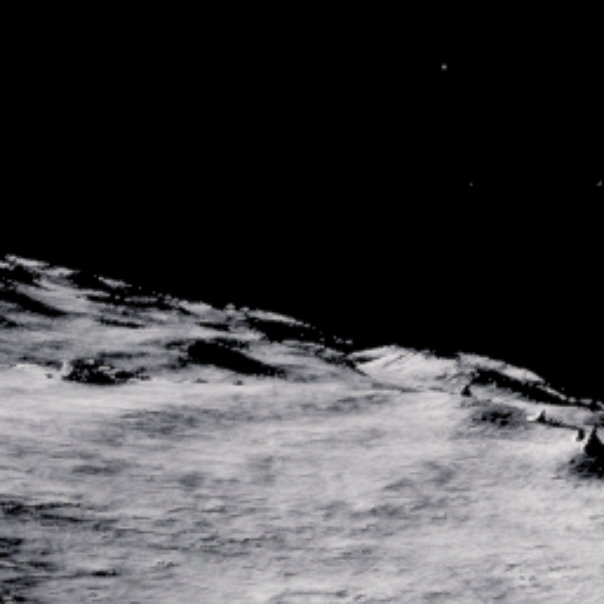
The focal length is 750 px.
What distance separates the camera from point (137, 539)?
3996 cm

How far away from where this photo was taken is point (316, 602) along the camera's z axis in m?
35.0

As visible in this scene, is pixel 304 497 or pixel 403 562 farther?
pixel 304 497

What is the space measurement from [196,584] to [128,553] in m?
4.57

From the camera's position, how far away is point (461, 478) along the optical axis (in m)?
74.9

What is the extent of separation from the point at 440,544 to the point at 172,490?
19870 mm

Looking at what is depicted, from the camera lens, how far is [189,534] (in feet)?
141

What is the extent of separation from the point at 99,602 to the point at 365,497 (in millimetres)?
35454

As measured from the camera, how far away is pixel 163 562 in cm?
3682

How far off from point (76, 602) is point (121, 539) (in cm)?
1017

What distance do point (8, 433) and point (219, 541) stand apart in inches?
1069

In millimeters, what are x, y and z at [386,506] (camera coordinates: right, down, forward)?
(7013, 17246, 59575)

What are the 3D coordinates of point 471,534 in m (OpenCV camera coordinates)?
(12.78, 17.82, 53.62)

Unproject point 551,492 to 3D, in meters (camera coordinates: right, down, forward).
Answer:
(25.56, 19.87, 73.01)

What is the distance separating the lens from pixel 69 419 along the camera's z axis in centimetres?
7740

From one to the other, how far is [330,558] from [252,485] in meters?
18.2

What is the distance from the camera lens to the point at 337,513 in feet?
183

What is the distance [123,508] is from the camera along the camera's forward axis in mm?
45845

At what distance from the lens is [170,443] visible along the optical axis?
2967 inches
